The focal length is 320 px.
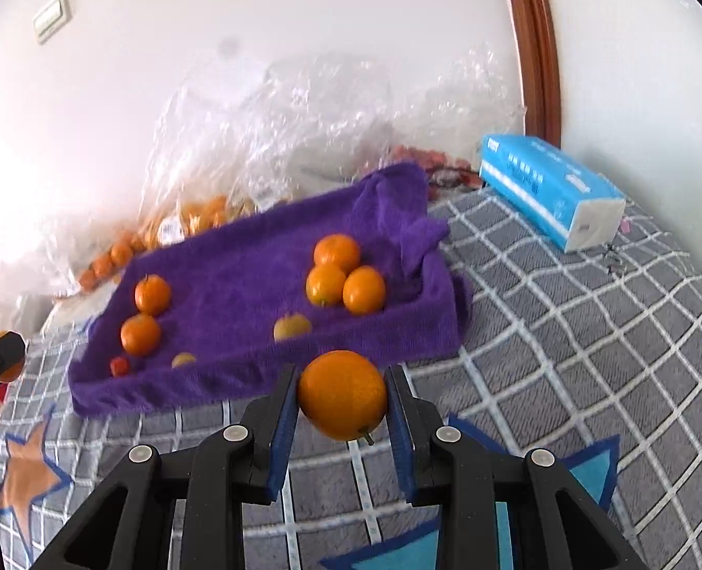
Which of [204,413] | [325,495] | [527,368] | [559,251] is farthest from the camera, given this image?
[559,251]

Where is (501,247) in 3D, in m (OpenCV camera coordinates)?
(0.134, -0.034, 0.261)

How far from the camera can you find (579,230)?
22.2 cm

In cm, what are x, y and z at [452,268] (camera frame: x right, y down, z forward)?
(8.3, -1.4, 25.0)

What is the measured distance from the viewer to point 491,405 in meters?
0.163

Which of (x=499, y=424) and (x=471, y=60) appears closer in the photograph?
(x=499, y=424)

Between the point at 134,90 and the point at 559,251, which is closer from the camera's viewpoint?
the point at 559,251

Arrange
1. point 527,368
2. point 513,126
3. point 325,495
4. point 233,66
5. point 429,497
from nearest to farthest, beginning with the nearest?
point 429,497
point 325,495
point 527,368
point 233,66
point 513,126

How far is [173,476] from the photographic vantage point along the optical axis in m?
0.058

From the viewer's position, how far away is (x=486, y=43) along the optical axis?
33.4 centimetres

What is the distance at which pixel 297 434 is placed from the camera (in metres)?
0.179

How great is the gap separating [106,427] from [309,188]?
345 millimetres

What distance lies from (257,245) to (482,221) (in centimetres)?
24.4

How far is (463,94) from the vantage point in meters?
0.374

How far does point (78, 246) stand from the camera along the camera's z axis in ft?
1.185

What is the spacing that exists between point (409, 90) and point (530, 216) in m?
0.306

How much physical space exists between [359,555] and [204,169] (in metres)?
0.468

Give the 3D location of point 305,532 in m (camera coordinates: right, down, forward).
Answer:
(-0.023, 0.129, 0.128)

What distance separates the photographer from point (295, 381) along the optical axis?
102mm

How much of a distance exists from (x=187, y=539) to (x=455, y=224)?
0.321m

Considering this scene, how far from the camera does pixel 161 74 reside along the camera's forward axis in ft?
1.163

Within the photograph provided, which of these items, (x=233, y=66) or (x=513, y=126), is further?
(x=513, y=126)

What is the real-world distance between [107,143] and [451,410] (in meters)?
0.621
